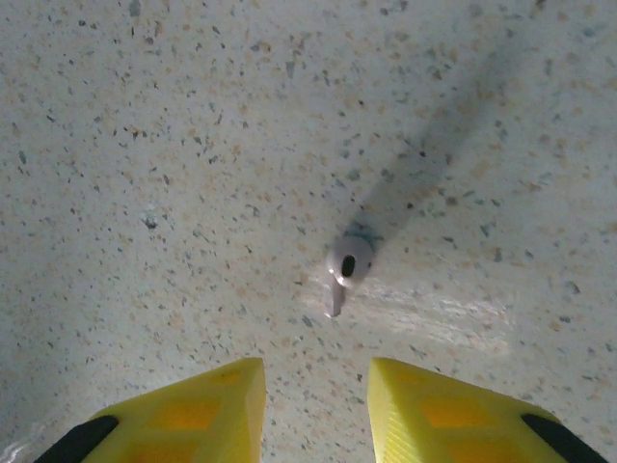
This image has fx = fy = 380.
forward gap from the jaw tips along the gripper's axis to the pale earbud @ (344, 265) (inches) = 1.3
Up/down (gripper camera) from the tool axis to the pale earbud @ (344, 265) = up
